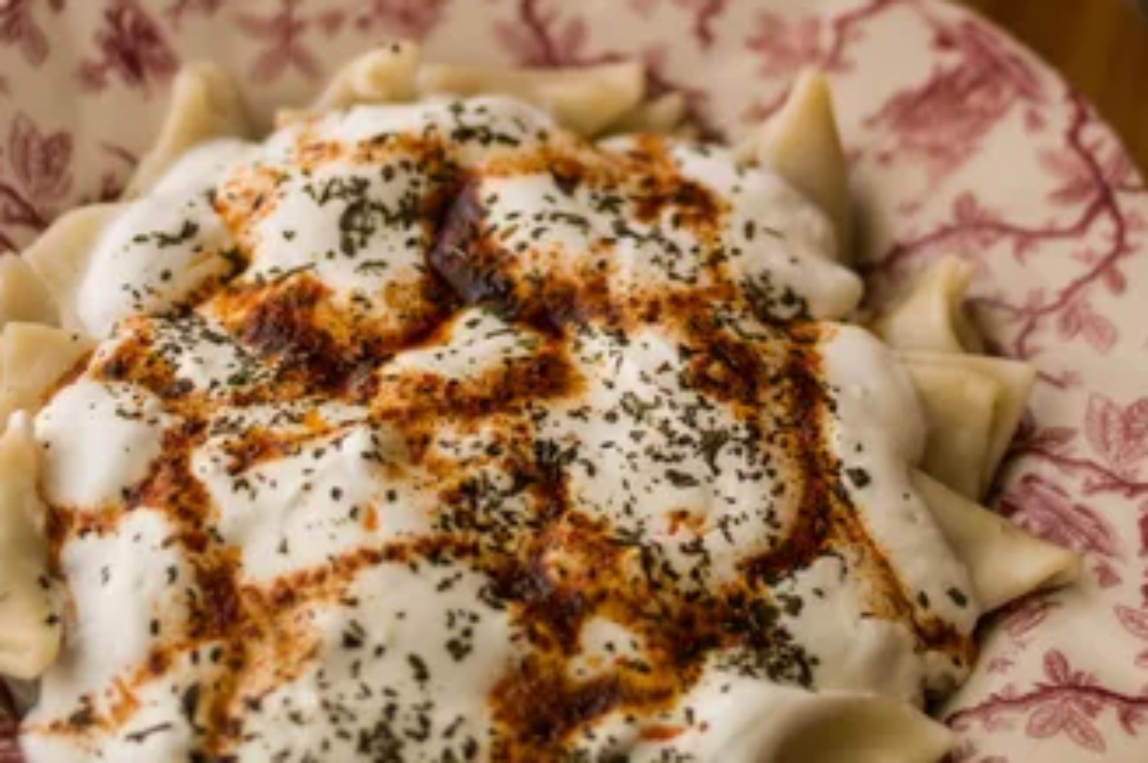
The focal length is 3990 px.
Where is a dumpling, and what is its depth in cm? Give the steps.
Position in the image: (547, 89)
Opposite edges: (421, 78), (642, 99)
Size in pixels = sqrt((642 - 421)**2 + (99 - 78)**2) = 222 px
Actual size ~ 3.7 cm
Distance from the camera = focal length * actual size / size in pixels = 3990 * 3.7 / 222 = 66.5 cm
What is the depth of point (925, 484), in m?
0.616
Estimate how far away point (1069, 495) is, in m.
0.623
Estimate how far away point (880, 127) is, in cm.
67.0
